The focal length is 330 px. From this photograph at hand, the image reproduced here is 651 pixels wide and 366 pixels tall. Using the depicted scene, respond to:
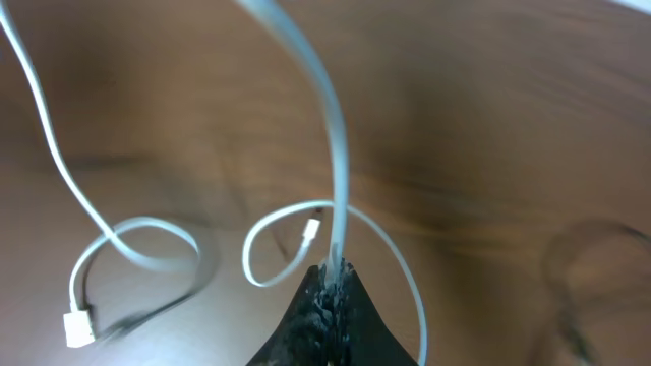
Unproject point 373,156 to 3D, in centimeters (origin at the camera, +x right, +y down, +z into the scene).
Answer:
(5.0, -2.5, 32.4)

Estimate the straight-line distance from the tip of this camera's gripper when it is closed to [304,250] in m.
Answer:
0.207

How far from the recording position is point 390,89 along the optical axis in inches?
13.33

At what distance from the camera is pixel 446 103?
0.344 meters

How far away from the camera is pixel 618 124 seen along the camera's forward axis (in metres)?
0.368

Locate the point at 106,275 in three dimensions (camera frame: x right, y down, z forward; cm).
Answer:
(-18.2, 7.9, 27.5)

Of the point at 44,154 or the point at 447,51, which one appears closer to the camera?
the point at 44,154

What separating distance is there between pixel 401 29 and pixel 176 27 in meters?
0.230

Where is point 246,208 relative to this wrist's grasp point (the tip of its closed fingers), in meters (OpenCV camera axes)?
(-0.068, -0.010, 0.205)

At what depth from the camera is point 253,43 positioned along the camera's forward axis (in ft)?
1.077

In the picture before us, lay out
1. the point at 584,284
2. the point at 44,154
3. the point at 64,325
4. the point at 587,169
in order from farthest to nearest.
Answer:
the point at 587,169
the point at 584,284
the point at 44,154
the point at 64,325

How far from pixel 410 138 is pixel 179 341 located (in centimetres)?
27.9

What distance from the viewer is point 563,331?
317mm

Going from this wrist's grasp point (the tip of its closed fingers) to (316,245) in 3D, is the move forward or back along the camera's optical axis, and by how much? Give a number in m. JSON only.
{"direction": "forward", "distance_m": 0.207}

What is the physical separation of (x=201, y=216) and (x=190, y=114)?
96 millimetres

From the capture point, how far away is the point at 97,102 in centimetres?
29.8

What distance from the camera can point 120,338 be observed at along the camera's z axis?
268 mm

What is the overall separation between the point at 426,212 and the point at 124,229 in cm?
27.5

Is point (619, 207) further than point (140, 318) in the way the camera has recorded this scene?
Yes

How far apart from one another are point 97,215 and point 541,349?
425 mm

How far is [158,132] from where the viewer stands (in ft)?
0.987

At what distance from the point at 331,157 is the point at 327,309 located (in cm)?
25.2

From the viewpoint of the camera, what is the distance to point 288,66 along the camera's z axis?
12.95 inches

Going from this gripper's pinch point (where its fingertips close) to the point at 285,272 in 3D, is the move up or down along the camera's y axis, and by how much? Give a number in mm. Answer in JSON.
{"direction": "down", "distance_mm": 47}

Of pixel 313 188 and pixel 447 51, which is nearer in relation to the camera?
pixel 313 188

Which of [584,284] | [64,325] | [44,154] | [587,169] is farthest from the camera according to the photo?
[587,169]

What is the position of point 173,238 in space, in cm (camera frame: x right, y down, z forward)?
(-13.0, 5.0, 28.7)
